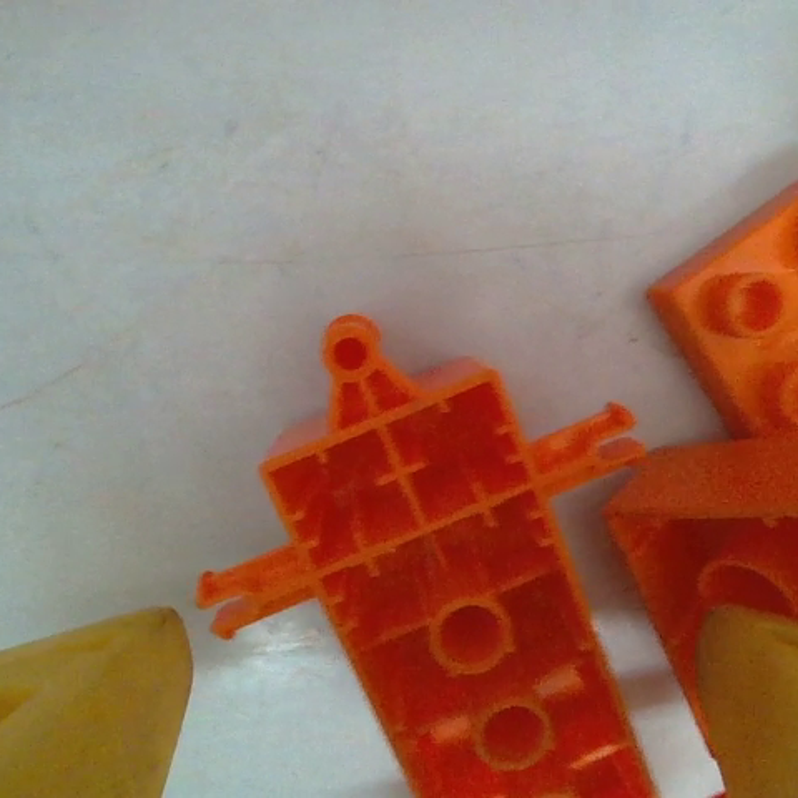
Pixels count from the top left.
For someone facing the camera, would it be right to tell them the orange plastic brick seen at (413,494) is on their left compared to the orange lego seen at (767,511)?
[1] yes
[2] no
[2] no
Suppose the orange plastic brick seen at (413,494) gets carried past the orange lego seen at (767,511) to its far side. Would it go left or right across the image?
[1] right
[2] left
[1] right
